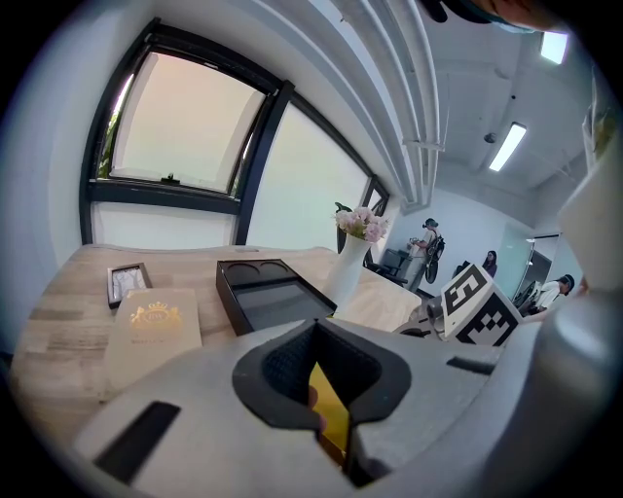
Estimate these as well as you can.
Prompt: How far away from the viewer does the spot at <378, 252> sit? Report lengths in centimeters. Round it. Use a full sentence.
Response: Seen from the camera, the spot at <378, 252> lies at a depth of 283 cm.

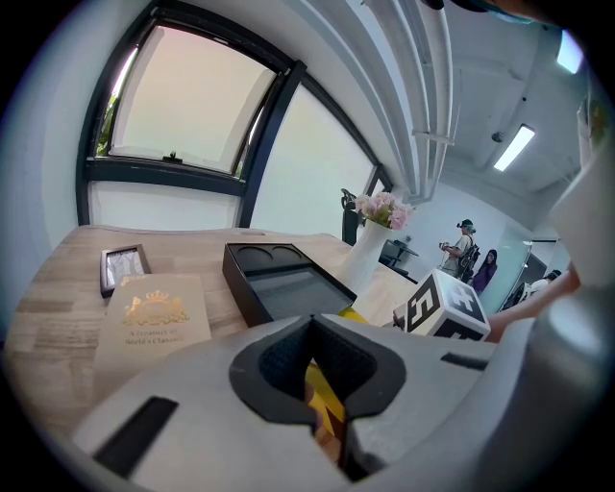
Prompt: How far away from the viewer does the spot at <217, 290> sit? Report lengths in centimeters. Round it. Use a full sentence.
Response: Seen from the camera, the spot at <217, 290> lies at a depth of 27 cm.

